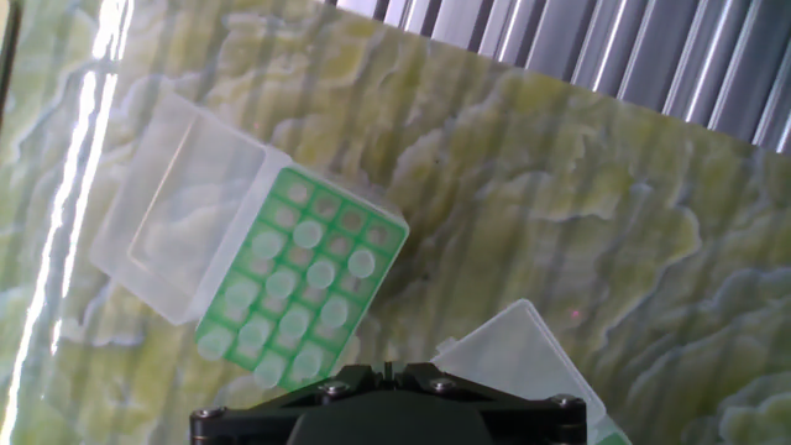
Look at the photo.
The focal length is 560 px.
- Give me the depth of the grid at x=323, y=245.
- 32.8 centimeters
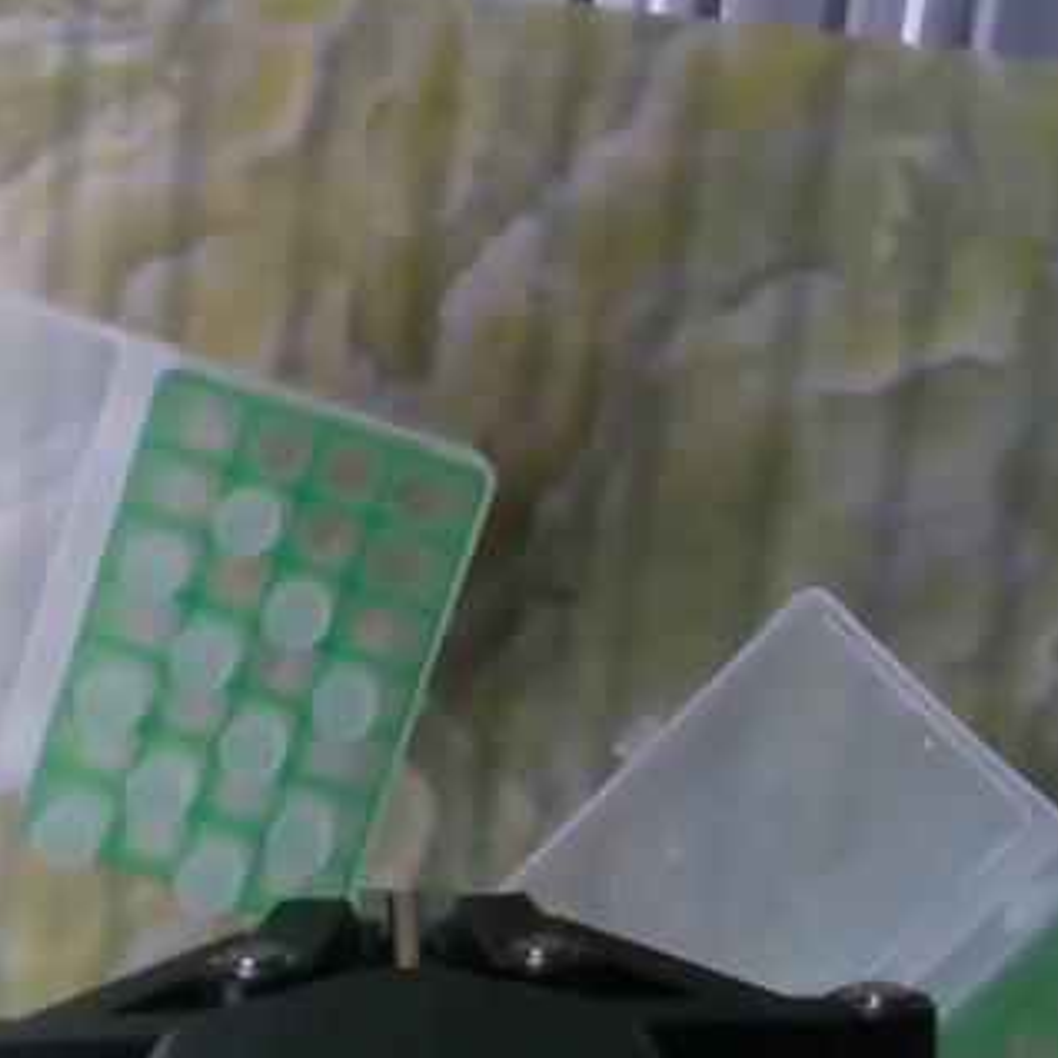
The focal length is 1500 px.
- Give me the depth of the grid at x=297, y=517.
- 35.6 centimeters
